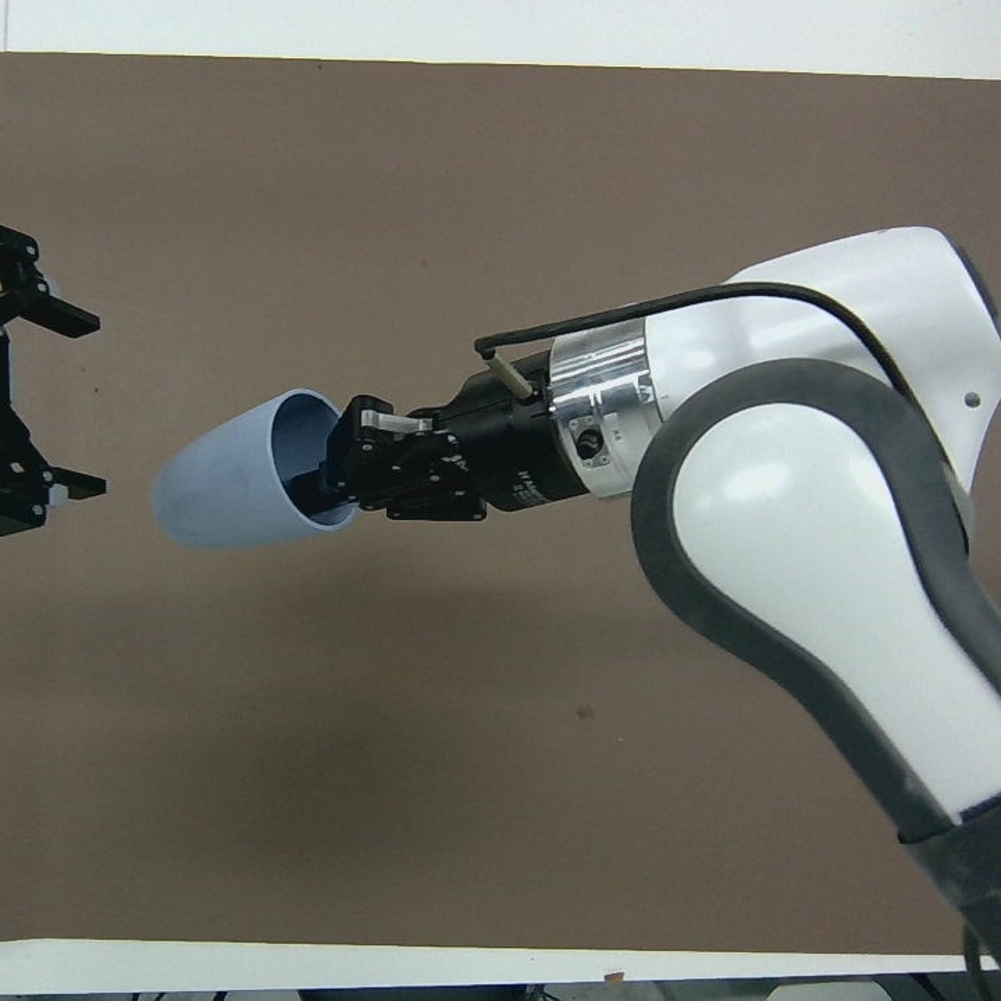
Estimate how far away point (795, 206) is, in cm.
88.0
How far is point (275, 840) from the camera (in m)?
0.822
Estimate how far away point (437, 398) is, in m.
0.860
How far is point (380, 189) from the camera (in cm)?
88.0
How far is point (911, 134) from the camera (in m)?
0.883
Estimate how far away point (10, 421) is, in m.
0.442
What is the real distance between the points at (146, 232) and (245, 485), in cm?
48.5
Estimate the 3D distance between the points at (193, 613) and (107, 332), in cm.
27.0
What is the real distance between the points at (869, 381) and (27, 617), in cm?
73.9
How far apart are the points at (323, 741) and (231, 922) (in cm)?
17.1
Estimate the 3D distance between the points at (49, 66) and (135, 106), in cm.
8.9
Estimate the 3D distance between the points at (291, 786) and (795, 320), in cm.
61.1
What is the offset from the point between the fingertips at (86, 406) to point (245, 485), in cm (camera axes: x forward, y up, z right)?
-2.7, -4.4, 9.1
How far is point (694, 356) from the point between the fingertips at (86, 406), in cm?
31.9
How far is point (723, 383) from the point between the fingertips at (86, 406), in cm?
34.4
